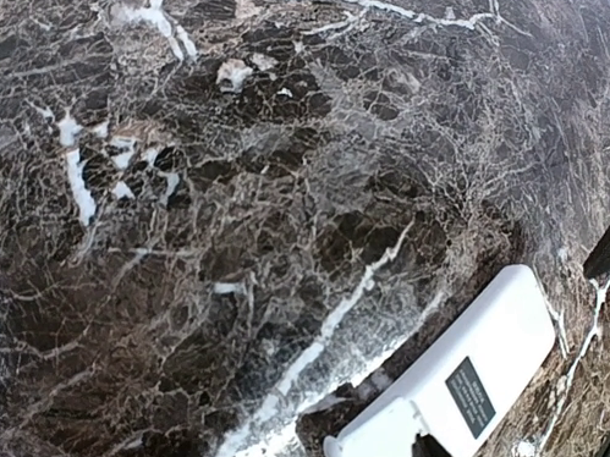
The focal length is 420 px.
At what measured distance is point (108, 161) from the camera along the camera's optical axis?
0.427 ft

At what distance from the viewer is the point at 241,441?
134 millimetres

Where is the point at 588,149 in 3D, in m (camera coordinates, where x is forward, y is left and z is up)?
(0.283, -0.230, 0.065)

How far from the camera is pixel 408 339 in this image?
172 mm

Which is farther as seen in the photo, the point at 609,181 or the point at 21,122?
the point at 609,181

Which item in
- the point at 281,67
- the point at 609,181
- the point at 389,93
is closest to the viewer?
the point at 281,67

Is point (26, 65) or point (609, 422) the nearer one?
point (26, 65)

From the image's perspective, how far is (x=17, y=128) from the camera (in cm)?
11.7

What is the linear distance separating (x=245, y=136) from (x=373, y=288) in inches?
3.10

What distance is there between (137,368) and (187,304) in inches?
1.08

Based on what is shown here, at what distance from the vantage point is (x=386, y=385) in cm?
16.4

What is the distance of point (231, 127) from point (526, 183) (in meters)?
0.179

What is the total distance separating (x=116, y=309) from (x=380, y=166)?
121mm

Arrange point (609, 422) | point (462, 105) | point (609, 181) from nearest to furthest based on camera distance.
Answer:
point (462, 105) < point (609, 422) < point (609, 181)

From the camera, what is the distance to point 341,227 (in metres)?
0.166

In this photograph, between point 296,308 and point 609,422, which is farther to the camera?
point 609,422

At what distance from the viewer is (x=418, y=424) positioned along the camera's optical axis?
0.146m

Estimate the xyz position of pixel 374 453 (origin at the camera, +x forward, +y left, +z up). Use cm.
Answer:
(13.5, -2.5, -8.1)

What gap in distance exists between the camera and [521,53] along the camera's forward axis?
0.850 ft

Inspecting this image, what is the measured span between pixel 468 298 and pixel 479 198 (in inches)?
2.10

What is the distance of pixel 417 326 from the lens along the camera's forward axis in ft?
0.574

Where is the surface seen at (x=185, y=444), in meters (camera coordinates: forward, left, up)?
(0.125, 0.041, -0.073)

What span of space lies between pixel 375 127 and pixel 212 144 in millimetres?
75
